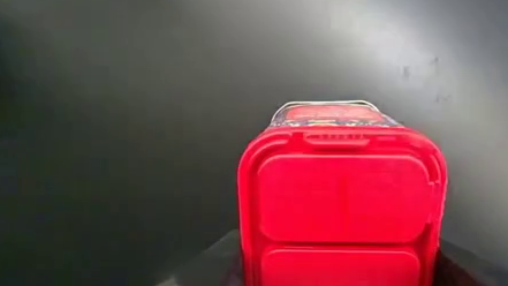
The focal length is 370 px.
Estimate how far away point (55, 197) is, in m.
0.317
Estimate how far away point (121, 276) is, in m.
0.315
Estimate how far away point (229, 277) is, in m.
0.083
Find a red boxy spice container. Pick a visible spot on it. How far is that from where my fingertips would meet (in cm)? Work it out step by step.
Where the fingertips would meet: at (334, 247), depth ≈ 10.9 cm
Red boxy spice container: at (343, 173), depth ≈ 8.3 cm
Ahead = object depth - fingertip depth = 8.3 - 10.9 = -2.6 cm
Right of the fingertips ≈ 0.0 cm
Down from the fingertips ≈ -2.1 cm
Total distance = √(ahead² + right² + down²) = √((-2.6)² + 0.0² + (-2.1)²) = 3.3 cm
